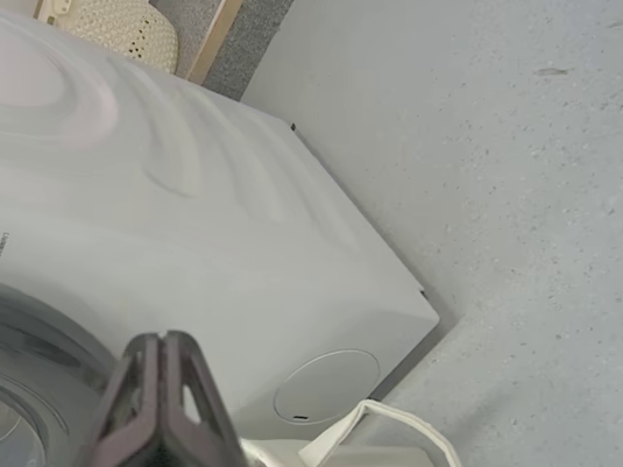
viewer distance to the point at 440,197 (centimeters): 68.5
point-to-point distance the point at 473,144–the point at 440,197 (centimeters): 6.3
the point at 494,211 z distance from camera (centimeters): 63.1
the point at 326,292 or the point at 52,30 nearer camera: point at 326,292
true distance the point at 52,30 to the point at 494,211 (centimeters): 52.2
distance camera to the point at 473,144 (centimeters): 67.4
